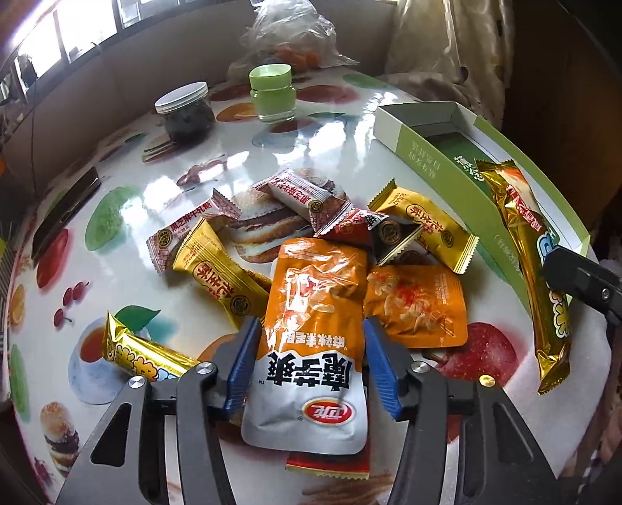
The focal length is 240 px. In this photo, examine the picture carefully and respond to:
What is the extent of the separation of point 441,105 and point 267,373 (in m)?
0.329

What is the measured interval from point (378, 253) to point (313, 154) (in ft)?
0.419

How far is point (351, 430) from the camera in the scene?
0.269ft

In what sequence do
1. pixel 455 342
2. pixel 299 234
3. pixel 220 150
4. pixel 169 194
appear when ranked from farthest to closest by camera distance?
pixel 220 150 > pixel 169 194 > pixel 299 234 > pixel 455 342

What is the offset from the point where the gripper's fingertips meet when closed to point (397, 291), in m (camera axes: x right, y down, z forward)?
(0.052, -0.017, 0.003)

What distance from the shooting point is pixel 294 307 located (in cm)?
11.7

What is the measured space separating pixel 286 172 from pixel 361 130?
0.413 feet

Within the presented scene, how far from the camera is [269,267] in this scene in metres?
0.151

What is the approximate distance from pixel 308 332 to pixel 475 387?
7.7 centimetres

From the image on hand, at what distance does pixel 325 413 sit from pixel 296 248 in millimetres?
92

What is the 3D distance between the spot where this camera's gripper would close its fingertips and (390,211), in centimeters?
9.0

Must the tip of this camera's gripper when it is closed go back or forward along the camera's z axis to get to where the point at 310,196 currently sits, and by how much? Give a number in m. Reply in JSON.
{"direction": "forward", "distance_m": 0.025}

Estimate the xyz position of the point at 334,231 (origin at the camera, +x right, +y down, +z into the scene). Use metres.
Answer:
(0.016, -0.019, 0.150)

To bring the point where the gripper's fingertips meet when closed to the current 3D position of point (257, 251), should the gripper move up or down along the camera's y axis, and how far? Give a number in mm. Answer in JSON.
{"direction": "up", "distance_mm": 41}

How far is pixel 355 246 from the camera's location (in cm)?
14.7

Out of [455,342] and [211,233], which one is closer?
[455,342]

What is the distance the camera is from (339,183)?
0.189 meters

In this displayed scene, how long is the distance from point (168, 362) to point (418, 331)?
0.452 feet

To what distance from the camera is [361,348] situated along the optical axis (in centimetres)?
11.0

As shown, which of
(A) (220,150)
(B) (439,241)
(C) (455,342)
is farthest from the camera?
(A) (220,150)

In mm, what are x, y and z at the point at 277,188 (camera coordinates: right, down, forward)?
(-23, -53, 167)

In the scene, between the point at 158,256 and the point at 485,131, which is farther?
the point at 485,131

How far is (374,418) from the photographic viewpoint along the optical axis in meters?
0.105

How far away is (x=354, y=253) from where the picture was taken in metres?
0.142

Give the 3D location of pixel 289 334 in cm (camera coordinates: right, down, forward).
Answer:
(-0.9, 3.4, 10.7)

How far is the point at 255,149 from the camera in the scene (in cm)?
21.8

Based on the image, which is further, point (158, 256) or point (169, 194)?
point (169, 194)
